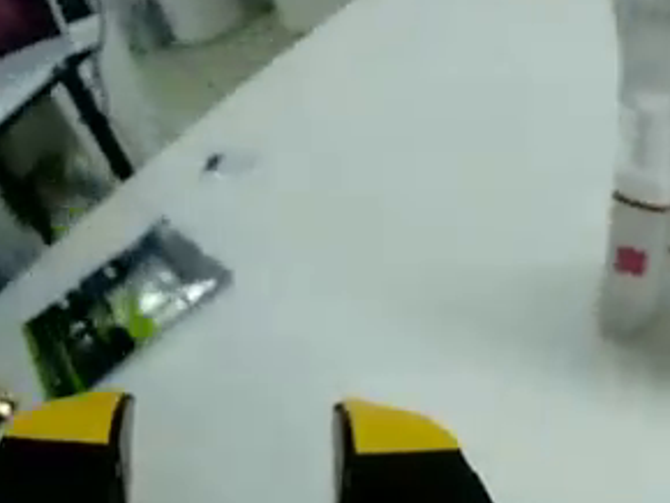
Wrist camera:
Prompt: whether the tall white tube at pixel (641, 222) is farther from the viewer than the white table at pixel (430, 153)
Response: Nope

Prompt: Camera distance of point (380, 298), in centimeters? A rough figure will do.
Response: Approximately 28 centimeters

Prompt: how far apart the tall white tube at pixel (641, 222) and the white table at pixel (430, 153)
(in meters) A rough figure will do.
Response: Approximately 0.21 meters

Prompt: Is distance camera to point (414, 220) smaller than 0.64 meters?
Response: Yep

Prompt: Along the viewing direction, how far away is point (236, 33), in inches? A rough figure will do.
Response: Approximately 127 inches

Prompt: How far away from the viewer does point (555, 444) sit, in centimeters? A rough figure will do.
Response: Approximately 19 centimeters

